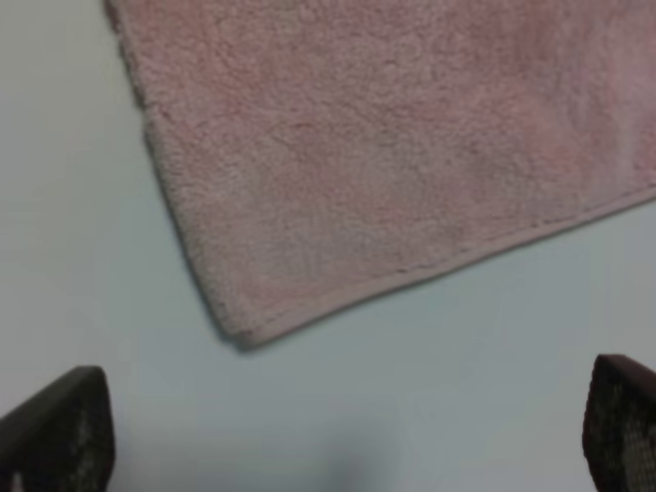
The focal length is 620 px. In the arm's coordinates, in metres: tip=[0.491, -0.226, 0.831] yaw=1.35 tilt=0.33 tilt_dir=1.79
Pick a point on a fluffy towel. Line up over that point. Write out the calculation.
Fluffy towel: at (354, 149)
Spot straight below the gripper: (263, 287)
Gap right in the picture: about 0.033 m
Gap up in the picture: about 0.042 m
Picture right, in the arm's axes = (cos(yaw), sin(yaw)) = (cos(1.35), sin(1.35)) = (0.219, 0.976)
Picture up, in the arm's axes = (-sin(yaw), cos(yaw)) = (-0.976, 0.219)
Move = gap right * picture right + gap up * picture up = 0.033 * (0.219, 0.976) + 0.042 * (-0.976, 0.219) = (-0.034, 0.041) m
Goal = tip + move = (0.491, -0.226) + (-0.034, 0.041) = (0.457, -0.185) m
Length of the move = sqrt((-0.034)^2 + 0.041^2) = 0.053 m
Lined up to begin with (within 0.02 m)? 0.053 >= 0.02, so no
